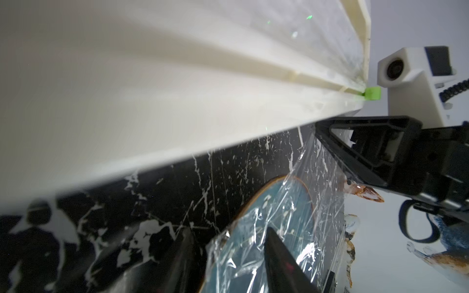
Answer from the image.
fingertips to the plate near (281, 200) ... 13.2 cm
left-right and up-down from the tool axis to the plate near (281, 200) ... right: 6.6 cm / down: 6.7 cm
